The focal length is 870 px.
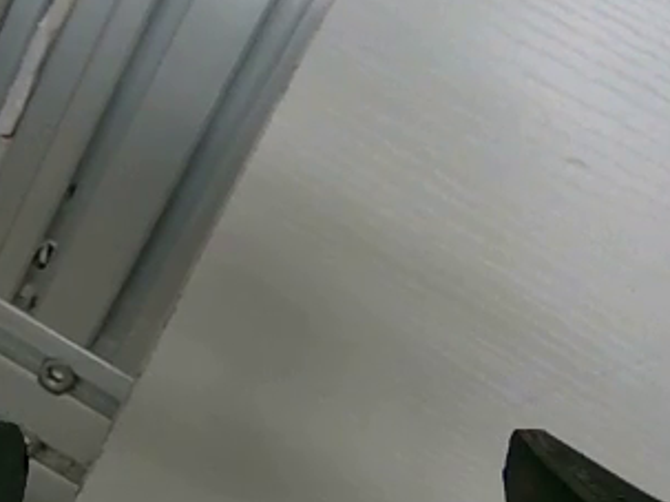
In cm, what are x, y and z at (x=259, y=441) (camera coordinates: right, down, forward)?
(-2.3, 5.9, 26.5)

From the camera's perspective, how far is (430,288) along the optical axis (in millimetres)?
249

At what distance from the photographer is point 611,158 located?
0.237 m

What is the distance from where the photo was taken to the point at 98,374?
0.906 feet

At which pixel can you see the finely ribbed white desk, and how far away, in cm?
(595, 142), 23.6 cm

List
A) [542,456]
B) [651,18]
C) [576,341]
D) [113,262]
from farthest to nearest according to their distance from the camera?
[113,262] > [576,341] > [651,18] > [542,456]

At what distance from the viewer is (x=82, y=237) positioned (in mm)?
274

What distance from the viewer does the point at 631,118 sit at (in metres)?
0.234

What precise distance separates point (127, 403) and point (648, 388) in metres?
0.156

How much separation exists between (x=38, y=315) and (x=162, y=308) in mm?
47

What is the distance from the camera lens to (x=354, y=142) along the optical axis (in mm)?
242

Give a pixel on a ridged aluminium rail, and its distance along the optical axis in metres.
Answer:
(197, 54), 0.256 metres

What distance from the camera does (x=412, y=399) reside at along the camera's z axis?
25.8cm

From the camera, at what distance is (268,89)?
0.814ft

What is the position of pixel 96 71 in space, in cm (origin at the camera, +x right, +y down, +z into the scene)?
(-7.2, -5.4, 26.6)

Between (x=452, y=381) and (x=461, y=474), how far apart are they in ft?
0.100

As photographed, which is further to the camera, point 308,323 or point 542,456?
point 308,323

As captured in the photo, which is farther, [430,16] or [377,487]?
[377,487]

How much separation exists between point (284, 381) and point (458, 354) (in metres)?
0.053
